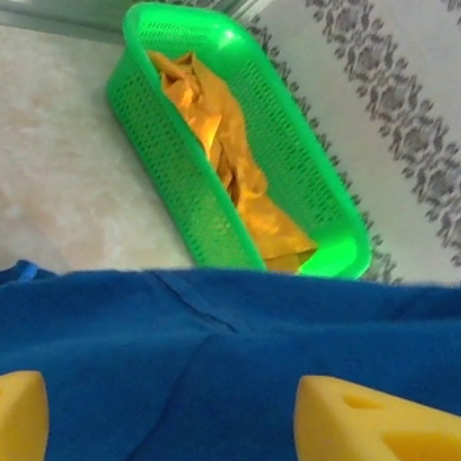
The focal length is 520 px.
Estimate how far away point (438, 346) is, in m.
0.130
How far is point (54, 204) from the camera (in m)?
0.481
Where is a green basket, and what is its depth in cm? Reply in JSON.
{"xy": [305, 187], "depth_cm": 69.0}
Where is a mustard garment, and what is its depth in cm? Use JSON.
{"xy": [212, 125], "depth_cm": 50.1}
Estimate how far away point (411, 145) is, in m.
0.628
